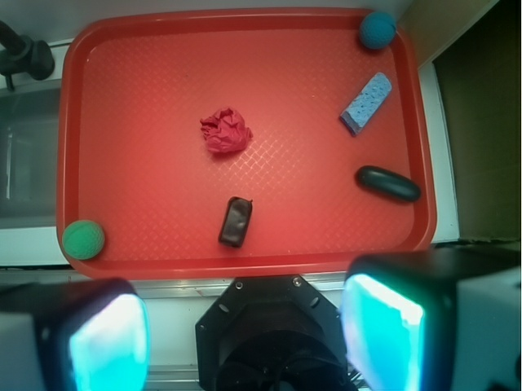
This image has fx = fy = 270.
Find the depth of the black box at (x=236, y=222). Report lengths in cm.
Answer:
25.0 cm
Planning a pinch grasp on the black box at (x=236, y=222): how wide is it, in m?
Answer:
0.023 m
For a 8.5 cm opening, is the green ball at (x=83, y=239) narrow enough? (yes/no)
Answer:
yes
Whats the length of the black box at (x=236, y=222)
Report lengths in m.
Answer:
0.045 m
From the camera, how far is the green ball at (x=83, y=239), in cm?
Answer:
26.0 cm
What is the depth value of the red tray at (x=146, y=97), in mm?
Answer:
303 mm
